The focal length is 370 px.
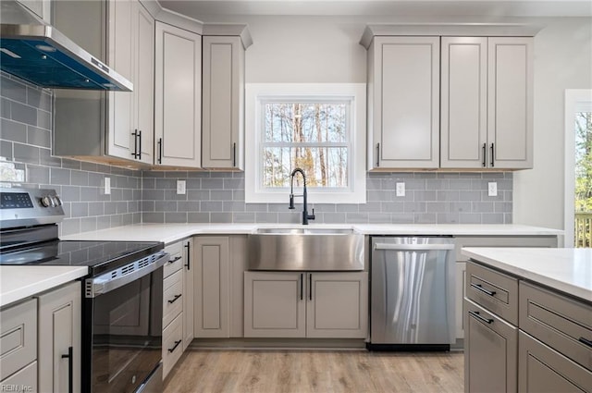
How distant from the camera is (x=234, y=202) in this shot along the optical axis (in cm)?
337

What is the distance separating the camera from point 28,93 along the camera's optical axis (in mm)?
1917

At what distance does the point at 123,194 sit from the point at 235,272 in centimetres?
113

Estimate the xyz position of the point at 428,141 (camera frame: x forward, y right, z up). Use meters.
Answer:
(3.03, 1.10, 0.46)

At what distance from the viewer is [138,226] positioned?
3.03 meters

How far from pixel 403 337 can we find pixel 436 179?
144 centimetres

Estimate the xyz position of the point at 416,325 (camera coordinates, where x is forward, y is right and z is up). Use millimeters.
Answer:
(2740, 902, -960)

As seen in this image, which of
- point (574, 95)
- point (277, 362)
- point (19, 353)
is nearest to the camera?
point (19, 353)

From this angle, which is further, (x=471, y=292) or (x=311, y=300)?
(x=311, y=300)

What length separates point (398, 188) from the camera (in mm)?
3367

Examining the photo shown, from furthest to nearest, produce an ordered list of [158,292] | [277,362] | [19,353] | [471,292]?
[277,362] → [158,292] → [471,292] → [19,353]

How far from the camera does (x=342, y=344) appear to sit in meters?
2.84

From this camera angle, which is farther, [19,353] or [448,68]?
[448,68]

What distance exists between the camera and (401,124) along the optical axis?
3.03 m

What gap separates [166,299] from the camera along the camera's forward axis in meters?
2.23

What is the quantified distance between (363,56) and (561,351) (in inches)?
112

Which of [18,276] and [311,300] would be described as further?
[311,300]

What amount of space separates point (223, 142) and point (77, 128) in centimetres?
115

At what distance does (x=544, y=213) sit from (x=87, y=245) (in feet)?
12.0

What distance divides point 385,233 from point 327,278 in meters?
0.55

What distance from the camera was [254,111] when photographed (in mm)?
3344

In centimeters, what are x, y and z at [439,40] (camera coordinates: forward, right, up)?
(301, 118, 128)

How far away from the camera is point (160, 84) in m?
2.79
